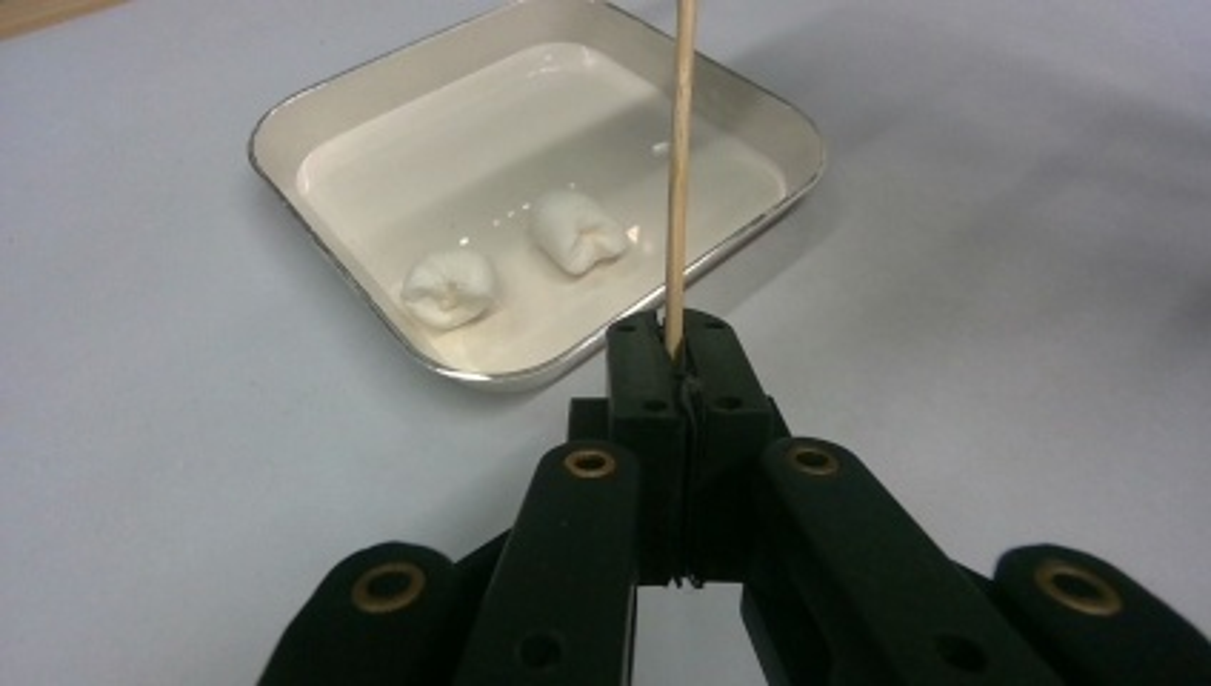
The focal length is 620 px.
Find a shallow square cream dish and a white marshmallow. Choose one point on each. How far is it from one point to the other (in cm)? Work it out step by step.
Shallow square cream dish: pixel (409, 155), depth: about 22.6 cm
White marshmallow: pixel (578, 235), depth: about 18.4 cm
Gap in the image plane: about 7.3 cm
Depth gap = 22.6 - 18.4 = 4.2 cm
Total distance = sqrt(gap in the image plane^2 + depth gap^2) = sqrt(7.3^2 + 4.2^2) = 8.4 cm
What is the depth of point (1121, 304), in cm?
18.5
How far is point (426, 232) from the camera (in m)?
0.204
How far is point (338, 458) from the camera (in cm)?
16.0
